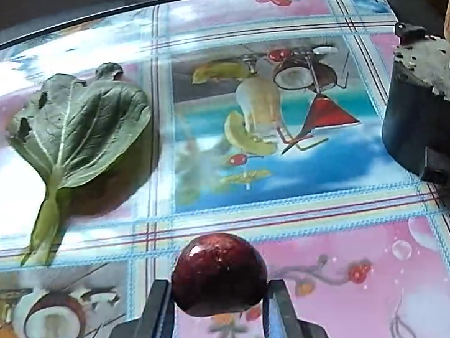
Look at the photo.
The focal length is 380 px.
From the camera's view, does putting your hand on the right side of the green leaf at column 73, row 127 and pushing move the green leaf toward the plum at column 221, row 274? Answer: no
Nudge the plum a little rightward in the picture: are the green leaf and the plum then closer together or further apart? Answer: further apart
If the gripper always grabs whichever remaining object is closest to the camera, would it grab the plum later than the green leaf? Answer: no
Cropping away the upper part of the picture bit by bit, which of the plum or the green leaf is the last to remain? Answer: the plum
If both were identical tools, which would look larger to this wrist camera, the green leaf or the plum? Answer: the plum
